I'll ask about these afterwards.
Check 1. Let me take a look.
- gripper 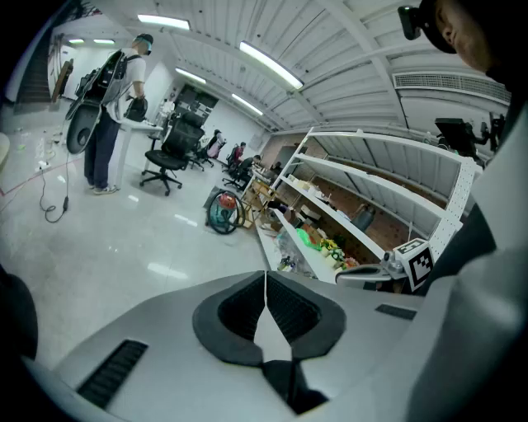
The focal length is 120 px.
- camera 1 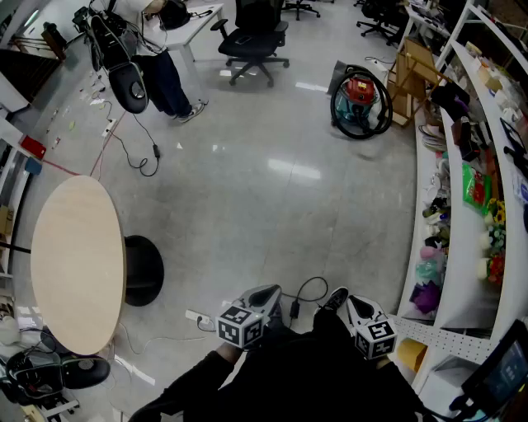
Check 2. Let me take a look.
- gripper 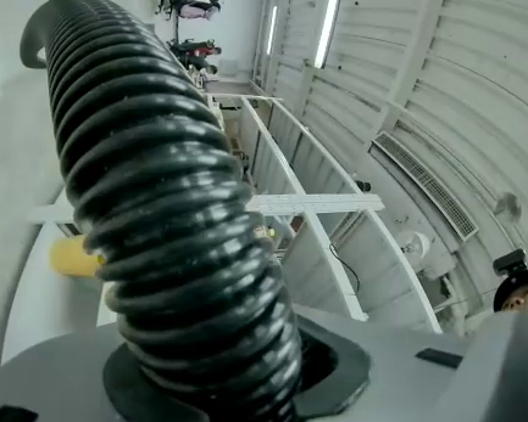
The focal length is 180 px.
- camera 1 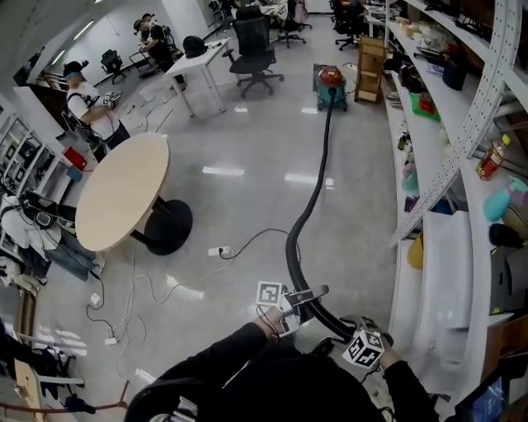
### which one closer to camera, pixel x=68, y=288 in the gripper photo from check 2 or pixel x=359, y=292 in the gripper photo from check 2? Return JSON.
{"result": "pixel x=68, y=288 in the gripper photo from check 2"}

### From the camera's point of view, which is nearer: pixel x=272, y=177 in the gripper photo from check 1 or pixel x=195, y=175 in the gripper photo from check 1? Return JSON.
{"result": "pixel x=195, y=175 in the gripper photo from check 1"}

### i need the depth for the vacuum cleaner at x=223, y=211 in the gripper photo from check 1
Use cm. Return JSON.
{"result_cm": 152}

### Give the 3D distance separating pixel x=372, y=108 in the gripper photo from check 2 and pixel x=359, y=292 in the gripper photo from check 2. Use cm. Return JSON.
{"result_cm": 214}

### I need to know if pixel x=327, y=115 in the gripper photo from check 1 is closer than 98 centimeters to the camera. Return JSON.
{"result": false}

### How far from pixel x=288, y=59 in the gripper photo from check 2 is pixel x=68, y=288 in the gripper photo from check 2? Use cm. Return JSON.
{"result_cm": 552}

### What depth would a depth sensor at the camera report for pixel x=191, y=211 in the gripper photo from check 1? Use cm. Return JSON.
{"result_cm": 156}

